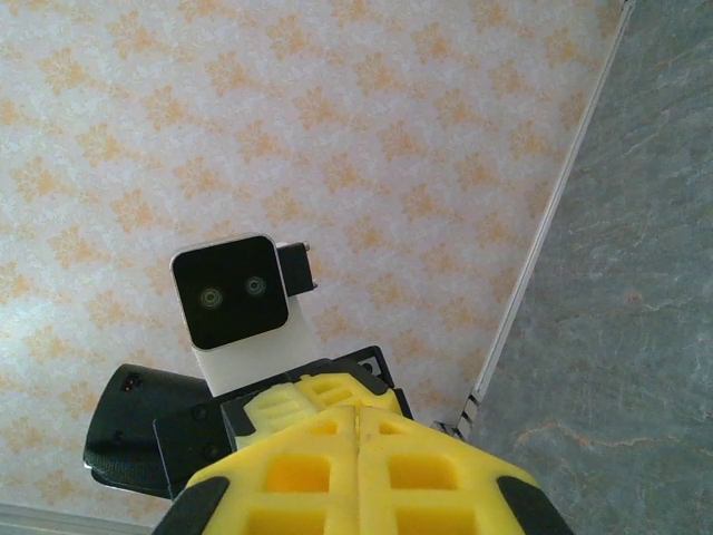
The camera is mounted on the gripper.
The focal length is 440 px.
[request] Taking depth into account, what's the distance between pixel [197, 436] and pixel [608, 246] (cm)?
[reply] 45.7 cm
[request] camera distance: pixel [608, 246] less than pixel [296, 163]? Write 1 for yes and 0 for no.
[reply] 1
[request] Distance, pixel [350, 433] to pixel [504, 291] (cm)?
[reply] 65.8 cm
[request] Find the distance between pixel [361, 326] and the camera. [cm]
[reply] 66.7 cm
[request] I want to know how far pixel [504, 291] is from the camera. [cm]
[reply] 69.4 cm
[request] distance camera pixel [350, 433]
[cm]
[reply] 7.8 cm
[request] Can you tell if pixel [101, 155] is closer to the camera than pixel [197, 436]? Write 1 for yes and 0 for no.
[reply] 0
[request] Between pixel [296, 163] and pixel [101, 155], how far is it (cm)?
[reply] 25.3 cm
